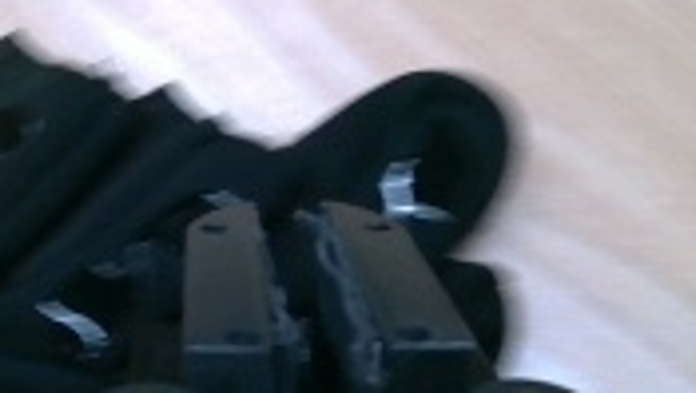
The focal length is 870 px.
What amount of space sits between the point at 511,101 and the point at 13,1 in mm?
97

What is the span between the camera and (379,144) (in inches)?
5.31

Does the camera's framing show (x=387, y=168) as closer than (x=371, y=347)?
No

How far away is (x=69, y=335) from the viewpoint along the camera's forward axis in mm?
109

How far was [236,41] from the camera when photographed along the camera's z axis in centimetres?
16.3

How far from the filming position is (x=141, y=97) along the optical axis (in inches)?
5.92

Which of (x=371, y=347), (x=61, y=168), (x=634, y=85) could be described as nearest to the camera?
(x=371, y=347)

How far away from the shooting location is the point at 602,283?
0.484 ft

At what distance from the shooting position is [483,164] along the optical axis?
0.478ft

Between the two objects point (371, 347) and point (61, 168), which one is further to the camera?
point (61, 168)

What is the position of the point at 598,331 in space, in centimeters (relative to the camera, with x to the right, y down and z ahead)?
(3.9, 2.1, 14.3)

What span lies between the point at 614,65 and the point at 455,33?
3.0 centimetres

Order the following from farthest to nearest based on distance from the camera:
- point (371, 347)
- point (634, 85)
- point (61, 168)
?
point (634, 85) → point (61, 168) → point (371, 347)

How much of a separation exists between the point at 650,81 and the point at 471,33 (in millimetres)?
33

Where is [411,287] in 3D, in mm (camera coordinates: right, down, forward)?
(6, 9, 82)

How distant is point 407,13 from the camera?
172 mm

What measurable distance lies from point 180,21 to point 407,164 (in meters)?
0.058

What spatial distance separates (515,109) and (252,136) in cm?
4.8

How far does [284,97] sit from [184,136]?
0.025 meters

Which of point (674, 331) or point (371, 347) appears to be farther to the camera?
point (674, 331)

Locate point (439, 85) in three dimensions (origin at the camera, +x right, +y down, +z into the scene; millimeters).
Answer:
(14, -18, 146)

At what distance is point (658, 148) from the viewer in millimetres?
163

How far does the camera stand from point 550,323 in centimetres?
14.3
